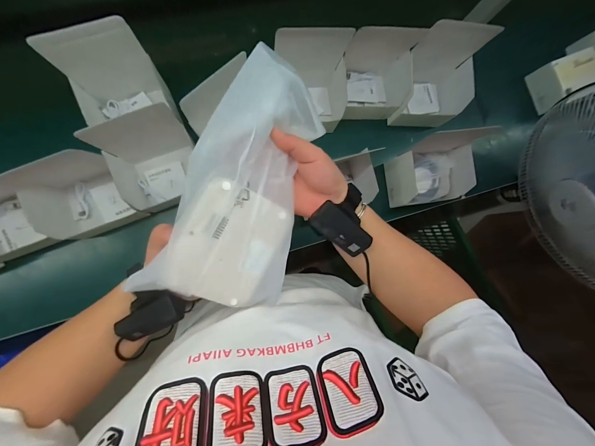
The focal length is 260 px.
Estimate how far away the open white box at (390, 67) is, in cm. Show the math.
Edges: (383, 26), (383, 119)
Actual size ≈ 20.7 cm
Apparent size = 119 - 26 = 93 px
Depth = focal length · actual size / apparent size = 260 · 20.7 / 93 = 57.9 cm
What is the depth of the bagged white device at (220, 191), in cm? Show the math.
Edges: (262, 41), (131, 292)
Actual size ≈ 30.7 cm
Apparent size = √((262 - 131)² + (292 - 41)²) = 283 px
Depth = focal length · actual size / apparent size = 260 · 30.7 / 283 = 28.2 cm
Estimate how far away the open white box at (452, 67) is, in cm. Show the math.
Edges: (464, 20), (418, 126)
Actual size ≈ 26.1 cm
Apparent size = √((464 - 418)² + (126 - 20)²) = 116 px
Depth = focal length · actual size / apparent size = 260 · 26.1 / 116 = 58.5 cm
